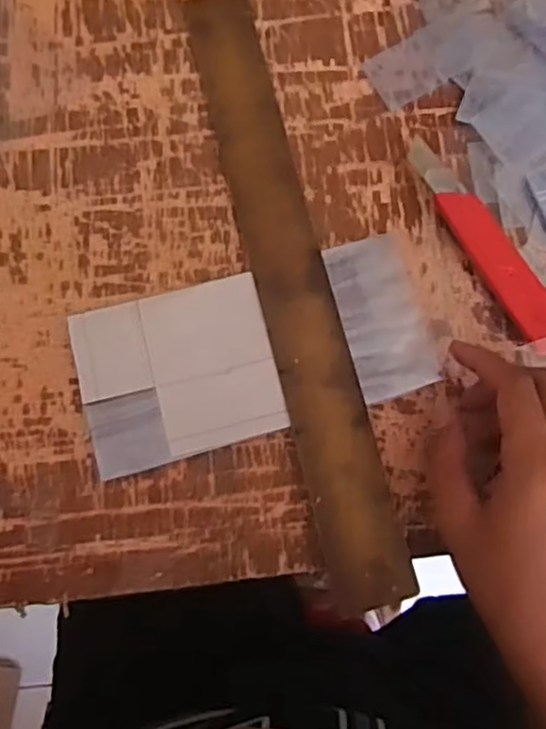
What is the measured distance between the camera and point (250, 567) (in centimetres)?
40.9

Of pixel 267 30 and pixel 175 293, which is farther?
pixel 267 30

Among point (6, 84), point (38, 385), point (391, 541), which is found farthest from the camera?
point (6, 84)

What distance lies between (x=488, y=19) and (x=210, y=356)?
32.2 centimetres

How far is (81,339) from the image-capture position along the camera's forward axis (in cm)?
43.1

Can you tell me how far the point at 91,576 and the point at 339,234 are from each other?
0.267 m

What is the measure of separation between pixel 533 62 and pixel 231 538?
384 mm

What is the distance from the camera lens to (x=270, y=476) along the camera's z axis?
16.51 inches

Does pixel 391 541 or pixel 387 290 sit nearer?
pixel 391 541

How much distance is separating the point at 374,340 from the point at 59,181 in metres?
0.243

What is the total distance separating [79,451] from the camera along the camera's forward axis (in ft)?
1.402

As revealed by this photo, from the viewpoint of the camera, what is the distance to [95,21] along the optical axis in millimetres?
492

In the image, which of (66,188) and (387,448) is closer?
(387,448)

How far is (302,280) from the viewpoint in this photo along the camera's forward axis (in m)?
0.436

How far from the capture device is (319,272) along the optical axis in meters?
0.438

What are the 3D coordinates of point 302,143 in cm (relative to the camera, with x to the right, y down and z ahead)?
(2.0, -15.5, 46.5)

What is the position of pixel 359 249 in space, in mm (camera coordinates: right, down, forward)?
(58, -77, 445)

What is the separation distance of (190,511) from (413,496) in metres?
0.137

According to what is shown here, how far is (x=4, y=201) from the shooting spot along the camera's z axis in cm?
46.4

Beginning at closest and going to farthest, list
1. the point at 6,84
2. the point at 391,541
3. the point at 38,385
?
the point at 391,541 → the point at 38,385 → the point at 6,84

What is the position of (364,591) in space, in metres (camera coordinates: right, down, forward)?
(0.053, 0.131, 0.390)

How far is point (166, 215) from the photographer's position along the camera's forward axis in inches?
18.01

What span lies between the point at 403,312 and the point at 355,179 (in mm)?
101
